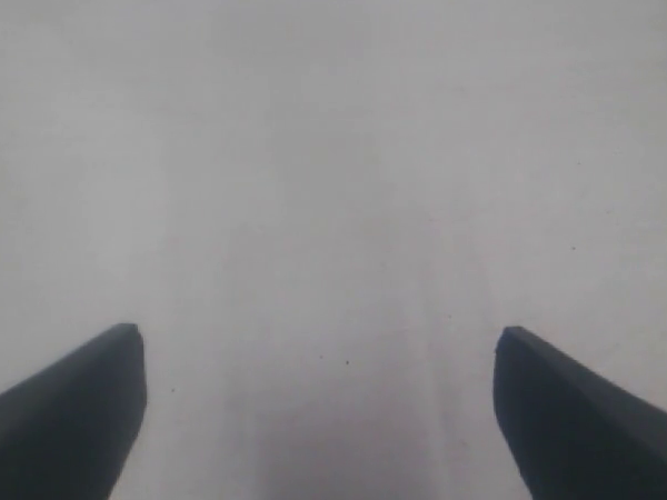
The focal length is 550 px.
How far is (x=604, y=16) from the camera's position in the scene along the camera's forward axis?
298mm

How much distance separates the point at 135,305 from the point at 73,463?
0.169 m

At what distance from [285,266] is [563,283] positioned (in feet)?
0.419

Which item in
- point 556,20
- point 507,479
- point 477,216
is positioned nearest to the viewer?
point 507,479

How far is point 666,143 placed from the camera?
275 mm

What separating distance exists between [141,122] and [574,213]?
0.718 feet

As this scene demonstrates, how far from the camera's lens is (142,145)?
27.5 centimetres

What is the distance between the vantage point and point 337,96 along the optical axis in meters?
0.283

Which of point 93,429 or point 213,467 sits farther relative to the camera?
point 213,467

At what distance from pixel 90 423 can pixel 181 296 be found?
160mm

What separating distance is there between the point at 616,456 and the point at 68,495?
8.2 centimetres

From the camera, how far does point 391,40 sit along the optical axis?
0.293 m

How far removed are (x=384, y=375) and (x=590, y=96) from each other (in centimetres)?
17.8

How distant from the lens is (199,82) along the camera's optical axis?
0.286 metres

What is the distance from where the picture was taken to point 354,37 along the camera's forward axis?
0.294m

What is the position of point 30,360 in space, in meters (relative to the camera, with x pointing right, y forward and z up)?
(-0.134, 0.245, -0.049)

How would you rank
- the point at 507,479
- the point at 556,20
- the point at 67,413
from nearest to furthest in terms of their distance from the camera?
1. the point at 67,413
2. the point at 507,479
3. the point at 556,20

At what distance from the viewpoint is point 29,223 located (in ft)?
0.863

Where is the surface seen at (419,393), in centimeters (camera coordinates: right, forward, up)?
(3.7, 24.0, -6.2)

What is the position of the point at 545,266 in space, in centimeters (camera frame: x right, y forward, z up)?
(9.8, 25.6, -0.7)

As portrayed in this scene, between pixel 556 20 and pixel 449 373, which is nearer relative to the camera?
pixel 449 373

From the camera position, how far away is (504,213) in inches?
10.38

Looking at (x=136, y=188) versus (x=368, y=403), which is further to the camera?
(x=136, y=188)
